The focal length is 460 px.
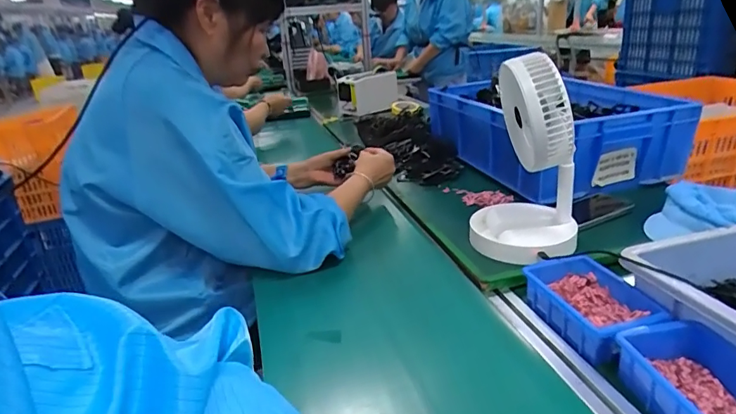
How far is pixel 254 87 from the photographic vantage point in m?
2.35

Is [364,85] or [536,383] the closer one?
[536,383]

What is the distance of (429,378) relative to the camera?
0.90 metres

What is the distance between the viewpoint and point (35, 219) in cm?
170.1

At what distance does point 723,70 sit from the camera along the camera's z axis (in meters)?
1.32

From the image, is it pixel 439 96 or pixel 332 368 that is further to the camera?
pixel 439 96

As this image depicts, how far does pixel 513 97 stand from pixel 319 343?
529 mm

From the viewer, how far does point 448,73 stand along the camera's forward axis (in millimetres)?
2248

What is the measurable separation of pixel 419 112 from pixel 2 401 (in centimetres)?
124.3

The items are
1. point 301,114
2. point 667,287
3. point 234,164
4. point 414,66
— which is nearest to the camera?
point 667,287

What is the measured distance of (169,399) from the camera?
23.4cm

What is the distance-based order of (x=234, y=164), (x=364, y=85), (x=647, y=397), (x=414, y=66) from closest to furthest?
1. (x=647, y=397)
2. (x=234, y=164)
3. (x=364, y=85)
4. (x=414, y=66)

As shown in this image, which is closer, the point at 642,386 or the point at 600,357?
the point at 642,386

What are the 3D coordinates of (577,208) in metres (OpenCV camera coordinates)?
(0.372, 0.003, 0.826)

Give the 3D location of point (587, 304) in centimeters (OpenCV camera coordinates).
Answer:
(26.9, 12.0, 57.1)

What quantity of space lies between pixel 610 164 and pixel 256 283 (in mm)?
639

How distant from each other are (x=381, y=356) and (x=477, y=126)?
49.4cm

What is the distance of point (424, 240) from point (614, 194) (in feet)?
1.21

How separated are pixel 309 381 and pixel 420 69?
1832mm

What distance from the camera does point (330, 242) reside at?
71.7 centimetres

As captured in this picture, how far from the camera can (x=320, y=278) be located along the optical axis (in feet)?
2.46

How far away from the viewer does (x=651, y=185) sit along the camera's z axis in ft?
2.79

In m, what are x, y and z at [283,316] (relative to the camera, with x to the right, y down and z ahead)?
(-0.144, 0.186, 0.791)
